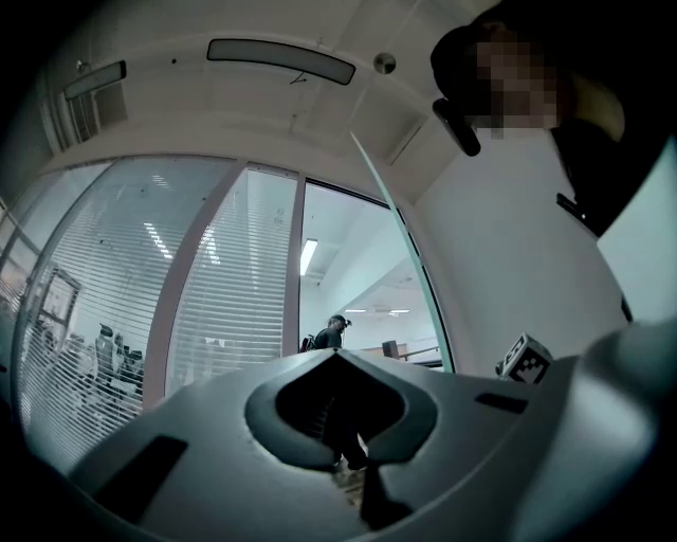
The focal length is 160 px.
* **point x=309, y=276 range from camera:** 429 centimeters
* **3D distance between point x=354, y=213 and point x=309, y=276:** 219 centimeters
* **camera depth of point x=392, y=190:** 156 centimeters
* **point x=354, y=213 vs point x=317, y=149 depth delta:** 147 centimeters
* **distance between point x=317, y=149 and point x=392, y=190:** 89 centimeters
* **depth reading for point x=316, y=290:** 426 centimeters
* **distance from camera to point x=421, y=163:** 165 centimeters
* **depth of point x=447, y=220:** 117 centimeters
